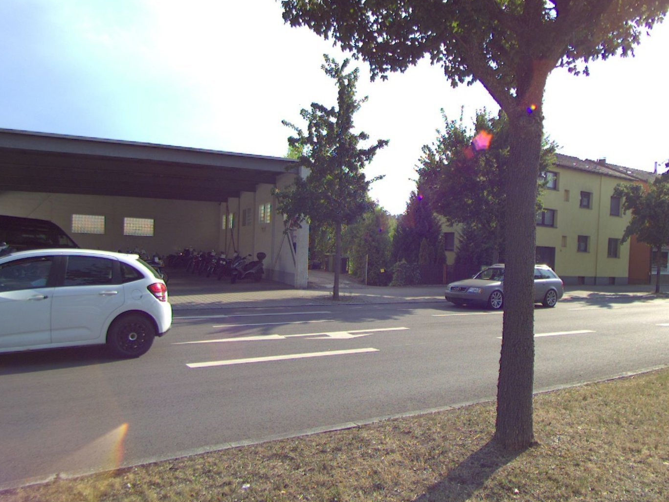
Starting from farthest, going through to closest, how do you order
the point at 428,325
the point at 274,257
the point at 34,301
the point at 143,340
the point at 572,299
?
the point at 274,257, the point at 572,299, the point at 428,325, the point at 143,340, the point at 34,301

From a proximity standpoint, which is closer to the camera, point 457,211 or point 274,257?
point 457,211

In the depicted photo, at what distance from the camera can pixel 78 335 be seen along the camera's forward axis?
21.7ft

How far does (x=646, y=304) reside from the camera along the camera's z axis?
17240mm

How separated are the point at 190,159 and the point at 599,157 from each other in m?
34.3

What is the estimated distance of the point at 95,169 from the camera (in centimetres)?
2348

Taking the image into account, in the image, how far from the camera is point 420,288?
21157 mm

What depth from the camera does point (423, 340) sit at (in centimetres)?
854

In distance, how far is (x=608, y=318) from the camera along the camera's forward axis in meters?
12.6

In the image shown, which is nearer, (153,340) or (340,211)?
(153,340)

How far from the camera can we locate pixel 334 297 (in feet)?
54.1

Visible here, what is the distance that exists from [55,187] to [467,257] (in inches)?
979

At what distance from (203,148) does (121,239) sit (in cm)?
1982

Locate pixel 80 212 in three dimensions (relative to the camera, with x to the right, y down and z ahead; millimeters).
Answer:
(-17698, -2560, 33721)

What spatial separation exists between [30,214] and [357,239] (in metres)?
22.5

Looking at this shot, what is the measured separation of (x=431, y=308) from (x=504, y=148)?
1134cm

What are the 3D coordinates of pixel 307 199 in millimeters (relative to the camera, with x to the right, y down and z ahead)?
(-932, -1724, 16796)

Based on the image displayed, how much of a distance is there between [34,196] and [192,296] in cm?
3107

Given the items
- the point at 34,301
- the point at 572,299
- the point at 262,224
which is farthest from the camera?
the point at 262,224

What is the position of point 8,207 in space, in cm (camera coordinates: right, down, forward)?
(-2150, -274, 3180)

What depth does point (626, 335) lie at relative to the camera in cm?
967

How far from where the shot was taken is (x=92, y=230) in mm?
33921

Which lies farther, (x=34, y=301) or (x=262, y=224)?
(x=262, y=224)
